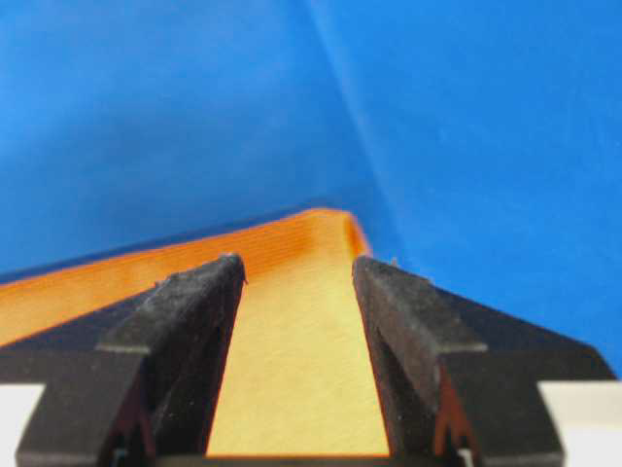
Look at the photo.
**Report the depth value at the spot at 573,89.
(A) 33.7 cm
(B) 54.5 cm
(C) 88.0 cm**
(A)

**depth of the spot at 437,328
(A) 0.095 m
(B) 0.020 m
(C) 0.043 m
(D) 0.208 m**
(A)

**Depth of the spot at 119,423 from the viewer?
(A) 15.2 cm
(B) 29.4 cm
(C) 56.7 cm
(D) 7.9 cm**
(D)

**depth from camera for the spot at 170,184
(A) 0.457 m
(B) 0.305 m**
(B)

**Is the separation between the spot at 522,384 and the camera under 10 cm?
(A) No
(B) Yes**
(B)

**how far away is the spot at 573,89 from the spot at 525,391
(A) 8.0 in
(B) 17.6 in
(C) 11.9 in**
(C)

